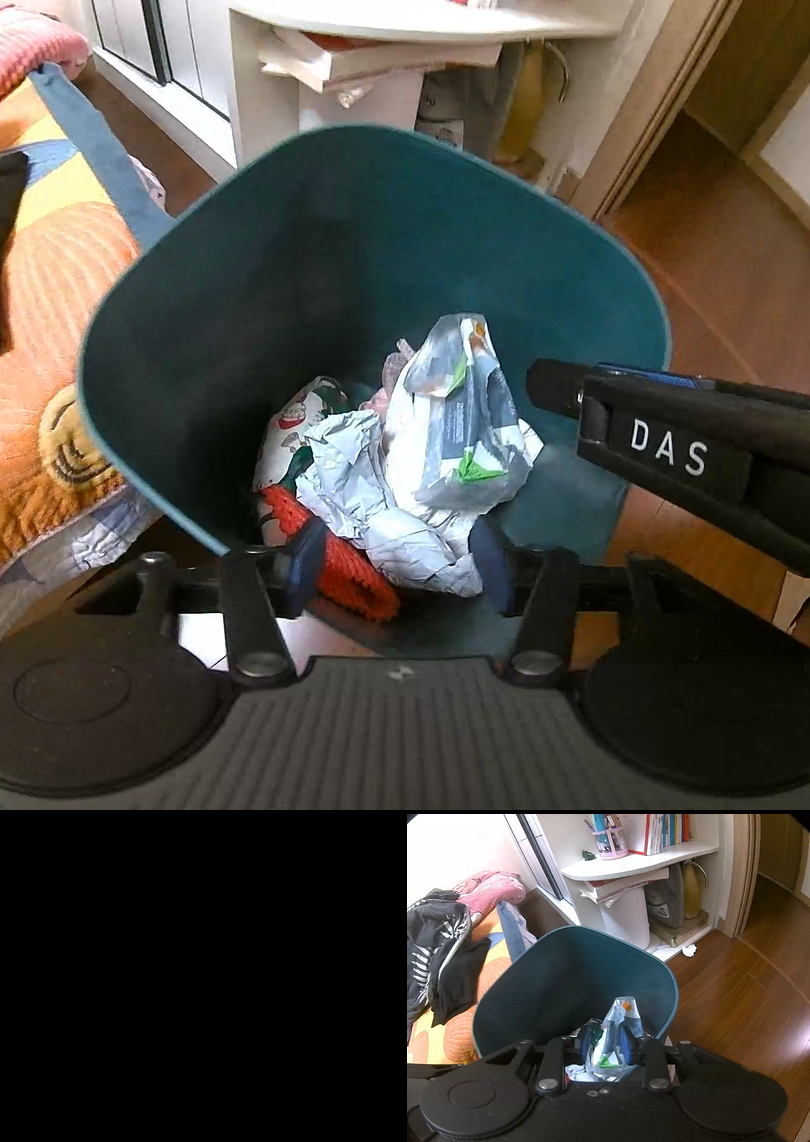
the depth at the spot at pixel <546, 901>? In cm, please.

134.0

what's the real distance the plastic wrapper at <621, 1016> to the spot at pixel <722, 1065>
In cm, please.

20.1

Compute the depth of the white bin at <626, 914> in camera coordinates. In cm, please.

62.6

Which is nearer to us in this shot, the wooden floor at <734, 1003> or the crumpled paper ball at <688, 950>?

wooden floor

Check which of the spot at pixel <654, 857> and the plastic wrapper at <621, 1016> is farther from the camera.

spot at pixel <654, 857>

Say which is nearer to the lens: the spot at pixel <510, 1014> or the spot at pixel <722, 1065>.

spot at pixel <722, 1065>

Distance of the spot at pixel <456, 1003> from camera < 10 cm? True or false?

false

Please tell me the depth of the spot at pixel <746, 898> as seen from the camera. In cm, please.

55.0

